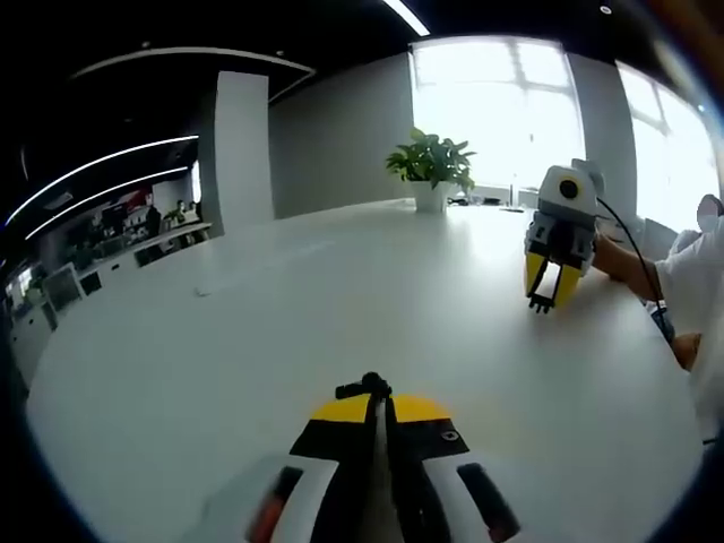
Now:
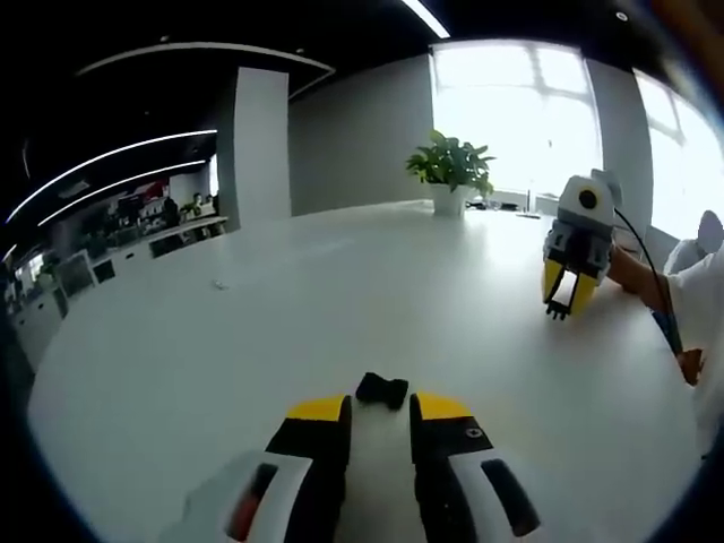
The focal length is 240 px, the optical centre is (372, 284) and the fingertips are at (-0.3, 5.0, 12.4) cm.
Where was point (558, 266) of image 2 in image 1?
[540, 258]
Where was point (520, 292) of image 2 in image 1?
[505, 286]
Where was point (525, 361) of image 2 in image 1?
[511, 355]
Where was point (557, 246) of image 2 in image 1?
[538, 238]
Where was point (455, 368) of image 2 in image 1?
[439, 366]
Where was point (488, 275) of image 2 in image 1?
[472, 271]
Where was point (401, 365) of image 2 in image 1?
[392, 365]
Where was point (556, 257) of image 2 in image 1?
[537, 249]
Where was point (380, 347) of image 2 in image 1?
[365, 347]
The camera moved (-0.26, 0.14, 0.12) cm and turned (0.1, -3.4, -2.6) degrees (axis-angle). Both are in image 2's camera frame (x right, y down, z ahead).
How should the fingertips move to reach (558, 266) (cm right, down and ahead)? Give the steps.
In image 1: (540, 258)
Lens distortion: too large to triangulate
Depth by eye: about 18.9 cm
Right of the camera: about 18.8 cm
Down from the camera: about -1.8 cm
Offset = (right, down, depth) - fingertips = (18.8, -1.8, 18.9) - (-0.3, 5.0, 12.4) = (19.1, -6.8, 6.5) cm
Between the fingers? no
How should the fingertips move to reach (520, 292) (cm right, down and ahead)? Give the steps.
In image 1: (505, 286)
Lens distortion: too large to triangulate
Depth by eye: about 25.0 cm
Right of the camera: about 17.9 cm
Down from the camera: about 1.0 cm
Offset = (right, down, depth) - fingertips = (17.9, 1.0, 25.0) - (-0.3, 5.0, 12.4) = (18.2, -4.0, 12.6) cm
Between the fingers? no
